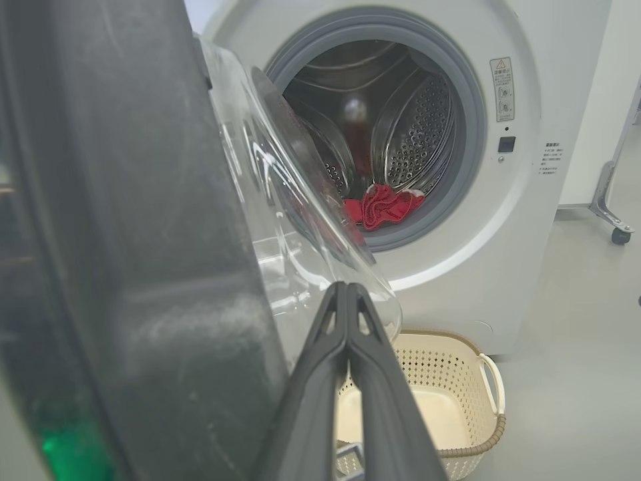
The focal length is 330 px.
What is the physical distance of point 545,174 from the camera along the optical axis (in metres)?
0.457

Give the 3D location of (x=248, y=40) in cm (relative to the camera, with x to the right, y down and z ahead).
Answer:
(-9.0, -25.0, 41.9)

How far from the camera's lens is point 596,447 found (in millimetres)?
565

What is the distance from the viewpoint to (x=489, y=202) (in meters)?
0.501

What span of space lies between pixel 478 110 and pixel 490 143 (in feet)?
0.169

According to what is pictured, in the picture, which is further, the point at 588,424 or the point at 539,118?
the point at 588,424

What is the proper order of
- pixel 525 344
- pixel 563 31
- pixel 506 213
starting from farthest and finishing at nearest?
pixel 525 344
pixel 506 213
pixel 563 31

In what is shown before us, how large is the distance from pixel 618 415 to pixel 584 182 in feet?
2.702

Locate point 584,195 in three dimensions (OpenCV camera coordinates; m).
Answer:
(0.974, -0.169, 1.132)

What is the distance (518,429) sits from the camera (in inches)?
23.20

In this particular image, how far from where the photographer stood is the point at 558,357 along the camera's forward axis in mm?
750

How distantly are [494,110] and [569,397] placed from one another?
652mm

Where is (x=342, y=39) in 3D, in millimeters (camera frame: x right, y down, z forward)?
(27, -249, 409)

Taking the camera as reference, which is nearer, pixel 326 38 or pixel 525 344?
pixel 326 38

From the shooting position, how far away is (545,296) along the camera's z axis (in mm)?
948

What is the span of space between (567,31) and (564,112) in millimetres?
97

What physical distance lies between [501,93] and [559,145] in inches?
4.47

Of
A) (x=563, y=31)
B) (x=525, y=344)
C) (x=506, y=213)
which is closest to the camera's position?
(x=563, y=31)

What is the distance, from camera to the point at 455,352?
0.557m

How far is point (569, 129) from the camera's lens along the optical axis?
1.375 ft

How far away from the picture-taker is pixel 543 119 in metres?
0.425

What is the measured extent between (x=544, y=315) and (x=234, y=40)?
0.995 meters

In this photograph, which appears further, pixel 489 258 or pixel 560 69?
pixel 489 258
